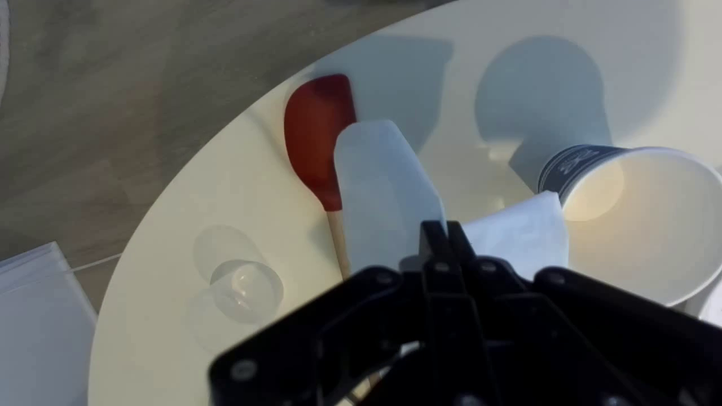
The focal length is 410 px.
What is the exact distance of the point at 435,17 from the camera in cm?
30.8

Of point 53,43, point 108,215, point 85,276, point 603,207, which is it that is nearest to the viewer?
point 603,207

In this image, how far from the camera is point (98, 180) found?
1.28m

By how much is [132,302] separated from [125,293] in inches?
0.47

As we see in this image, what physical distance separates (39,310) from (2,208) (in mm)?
388

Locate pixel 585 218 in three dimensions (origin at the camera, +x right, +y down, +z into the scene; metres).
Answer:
(0.172, 0.011, 0.321)

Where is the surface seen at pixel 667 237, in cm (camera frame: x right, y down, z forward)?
(18.5, 2.0, 25.2)

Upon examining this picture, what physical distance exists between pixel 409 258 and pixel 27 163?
158.2 cm

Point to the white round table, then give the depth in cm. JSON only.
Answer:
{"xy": [164, 259], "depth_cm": 41.8}

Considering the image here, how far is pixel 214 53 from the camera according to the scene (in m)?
1.11

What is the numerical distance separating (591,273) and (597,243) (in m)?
0.05

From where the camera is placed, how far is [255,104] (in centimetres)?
35.5

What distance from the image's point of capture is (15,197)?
4.470 feet

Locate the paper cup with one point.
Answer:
(575, 164)

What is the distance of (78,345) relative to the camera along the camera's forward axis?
1359 mm

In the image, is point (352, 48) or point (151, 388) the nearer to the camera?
point (352, 48)

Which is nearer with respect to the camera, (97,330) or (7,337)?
(97,330)

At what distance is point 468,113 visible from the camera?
32.4 cm

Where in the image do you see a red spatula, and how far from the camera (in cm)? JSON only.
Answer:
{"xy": [316, 129], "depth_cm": 33.4}

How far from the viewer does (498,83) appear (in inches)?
12.34
